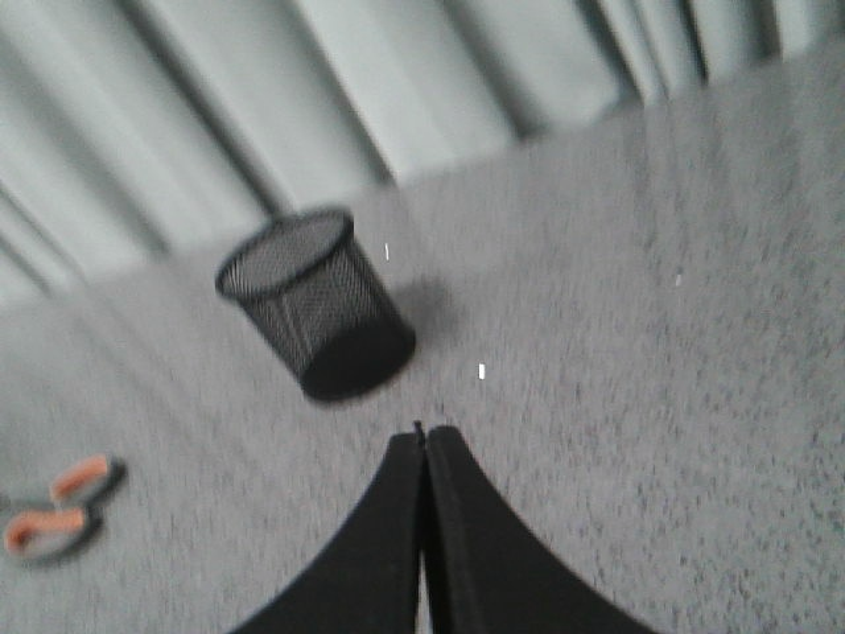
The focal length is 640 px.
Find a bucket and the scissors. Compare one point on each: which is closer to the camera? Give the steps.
Bucket: pixel (314, 321), depth ≈ 36.5 cm
Scissors: pixel (60, 513), depth ≈ 42.5 cm
Comparison: 36.5 < 42.5
Closer: bucket
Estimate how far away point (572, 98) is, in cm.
61.5
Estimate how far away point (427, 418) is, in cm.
35.7
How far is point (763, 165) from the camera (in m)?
0.412
